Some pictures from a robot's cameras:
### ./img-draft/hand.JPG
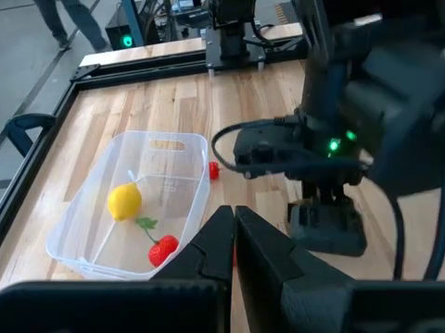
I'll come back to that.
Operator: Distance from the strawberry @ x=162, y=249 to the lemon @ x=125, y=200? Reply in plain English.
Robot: Best guess: 9.1 centimetres.
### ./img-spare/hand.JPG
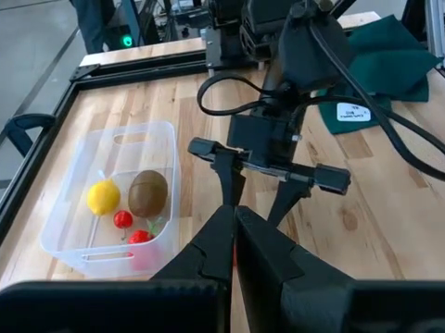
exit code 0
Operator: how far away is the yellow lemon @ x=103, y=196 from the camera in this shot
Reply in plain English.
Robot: Somewhere near 41.7 centimetres.
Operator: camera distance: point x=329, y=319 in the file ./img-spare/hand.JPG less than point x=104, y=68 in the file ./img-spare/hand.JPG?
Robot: yes
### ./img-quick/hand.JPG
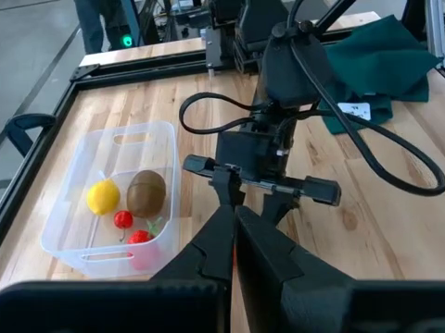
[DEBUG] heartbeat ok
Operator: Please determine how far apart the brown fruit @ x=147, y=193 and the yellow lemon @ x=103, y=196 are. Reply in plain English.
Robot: I get 7.1 centimetres.
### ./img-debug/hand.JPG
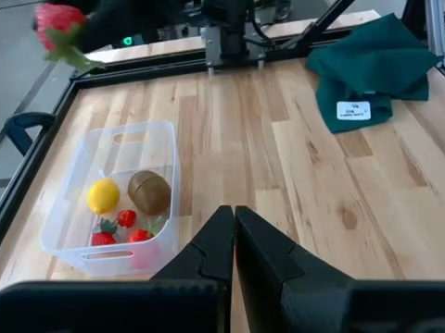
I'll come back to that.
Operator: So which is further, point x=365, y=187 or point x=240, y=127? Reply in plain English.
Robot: Point x=240, y=127, by depth.
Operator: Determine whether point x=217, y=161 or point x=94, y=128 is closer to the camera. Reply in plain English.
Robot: Point x=217, y=161 sits closer.
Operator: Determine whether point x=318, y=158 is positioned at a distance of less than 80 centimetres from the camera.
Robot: yes
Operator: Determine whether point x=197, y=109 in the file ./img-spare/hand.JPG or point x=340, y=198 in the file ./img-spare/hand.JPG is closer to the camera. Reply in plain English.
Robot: Point x=340, y=198 in the file ./img-spare/hand.JPG is the nearer one.
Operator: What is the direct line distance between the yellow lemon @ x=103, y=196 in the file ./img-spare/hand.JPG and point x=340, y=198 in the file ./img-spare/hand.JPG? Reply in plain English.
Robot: Approximately 32.5 centimetres.
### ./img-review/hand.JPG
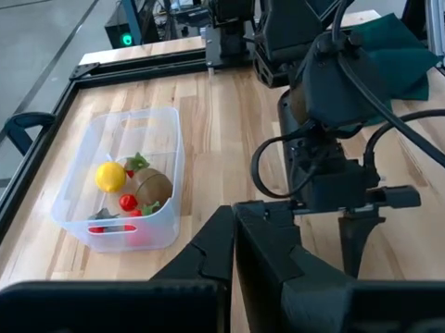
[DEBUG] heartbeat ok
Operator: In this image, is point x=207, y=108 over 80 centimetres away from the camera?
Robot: no
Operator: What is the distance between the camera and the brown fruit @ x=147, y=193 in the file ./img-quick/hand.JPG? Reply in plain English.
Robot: 39.5 centimetres from the camera.
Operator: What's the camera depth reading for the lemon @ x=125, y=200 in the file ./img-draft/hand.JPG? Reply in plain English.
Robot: The lemon @ x=125, y=200 in the file ./img-draft/hand.JPG sits about 41.2 centimetres away.
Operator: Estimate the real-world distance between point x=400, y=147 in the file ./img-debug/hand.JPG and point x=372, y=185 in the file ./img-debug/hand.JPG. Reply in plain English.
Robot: It's about 9.1 centimetres.
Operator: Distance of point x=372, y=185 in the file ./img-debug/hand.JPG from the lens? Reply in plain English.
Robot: Looks like 41.0 centimetres.
